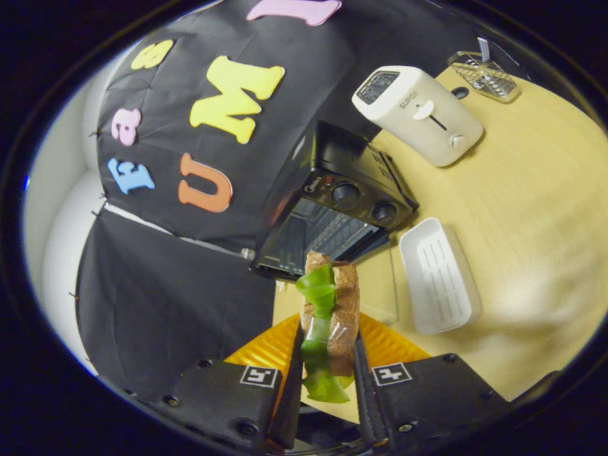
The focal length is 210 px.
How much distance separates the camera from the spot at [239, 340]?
Approx. 1117 mm
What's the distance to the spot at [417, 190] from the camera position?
Approx. 319 mm
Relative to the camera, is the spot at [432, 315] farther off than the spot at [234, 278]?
No
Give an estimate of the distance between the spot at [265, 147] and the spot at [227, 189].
Approx. 288 mm
